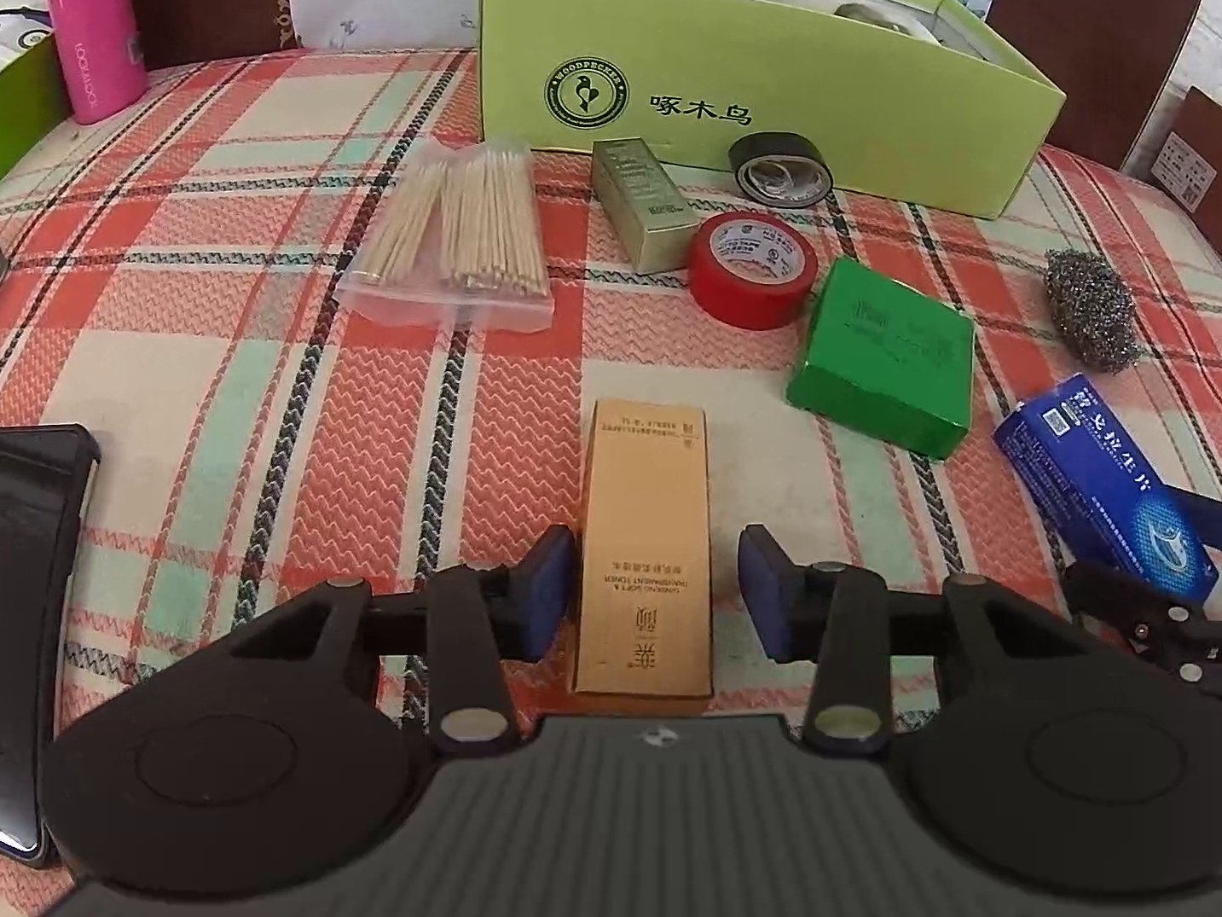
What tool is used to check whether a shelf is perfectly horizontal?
A spirit level
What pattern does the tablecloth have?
A plaid check pattern
Could you estimate how far the tan carton seen at column 646, row 533 is from the camera? I need it in millimeters.
142 mm
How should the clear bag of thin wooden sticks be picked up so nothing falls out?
Gently, keeping any opening facing up
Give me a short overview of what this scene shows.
A gripper with two dark jaws is positioned around an orange-tan cardboard box on a cloth-covered table. Around it are other small items, including boxes, rolls of tape, a bag of wooden sticks and a steel wool scrubber. A phone lies on the left, and a large light green box stands at the back.
